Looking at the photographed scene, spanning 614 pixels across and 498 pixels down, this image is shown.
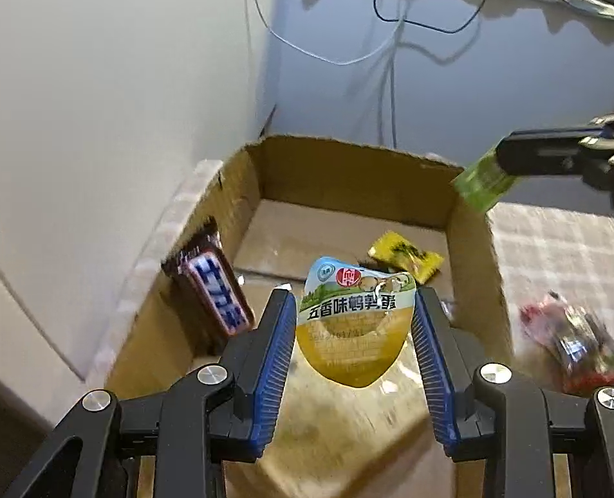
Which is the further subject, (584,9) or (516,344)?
(584,9)

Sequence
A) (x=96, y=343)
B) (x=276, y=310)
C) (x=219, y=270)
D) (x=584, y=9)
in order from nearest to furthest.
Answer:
(x=276, y=310)
(x=219, y=270)
(x=96, y=343)
(x=584, y=9)

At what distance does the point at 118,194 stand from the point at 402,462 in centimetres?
24.0

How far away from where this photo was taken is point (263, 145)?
11.37 inches

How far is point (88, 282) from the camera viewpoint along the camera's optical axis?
22.6 centimetres

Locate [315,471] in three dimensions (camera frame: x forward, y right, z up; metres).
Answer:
(0.150, 0.001, -0.095)

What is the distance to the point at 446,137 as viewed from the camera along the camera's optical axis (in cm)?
71.7

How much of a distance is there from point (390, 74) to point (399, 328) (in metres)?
0.64

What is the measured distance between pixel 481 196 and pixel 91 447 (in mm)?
195

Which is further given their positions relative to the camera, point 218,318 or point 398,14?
point 398,14

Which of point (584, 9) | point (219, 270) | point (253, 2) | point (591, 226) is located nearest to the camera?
point (219, 270)

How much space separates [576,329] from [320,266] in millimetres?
194

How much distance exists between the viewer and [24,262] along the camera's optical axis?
0.529ft

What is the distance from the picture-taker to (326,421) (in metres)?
0.17

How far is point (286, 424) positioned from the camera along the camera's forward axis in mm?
166

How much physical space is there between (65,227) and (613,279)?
0.42m

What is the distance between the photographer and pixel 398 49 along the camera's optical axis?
614 millimetres

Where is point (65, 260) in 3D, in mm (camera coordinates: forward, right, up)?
(198, -139, -11)

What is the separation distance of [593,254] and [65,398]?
16.86 inches

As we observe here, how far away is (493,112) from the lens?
66.1cm

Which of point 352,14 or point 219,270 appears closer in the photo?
point 219,270

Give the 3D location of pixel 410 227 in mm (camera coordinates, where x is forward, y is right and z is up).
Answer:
(310, 83, 17)

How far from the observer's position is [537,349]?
23.6cm
